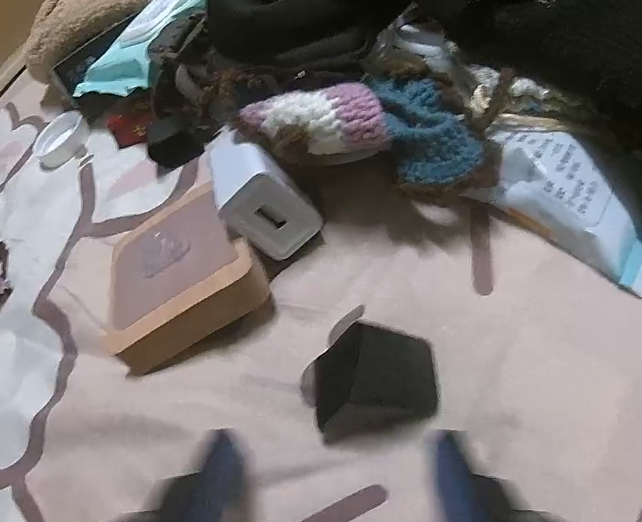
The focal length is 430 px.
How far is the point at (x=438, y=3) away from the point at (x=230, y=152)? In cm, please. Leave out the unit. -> 10.0
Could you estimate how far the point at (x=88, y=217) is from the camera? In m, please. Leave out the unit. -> 0.230
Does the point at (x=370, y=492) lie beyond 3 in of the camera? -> Yes
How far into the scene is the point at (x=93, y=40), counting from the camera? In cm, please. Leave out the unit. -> 27.4
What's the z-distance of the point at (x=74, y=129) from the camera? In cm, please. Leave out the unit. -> 28.8
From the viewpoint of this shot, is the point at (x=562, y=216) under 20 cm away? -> Yes
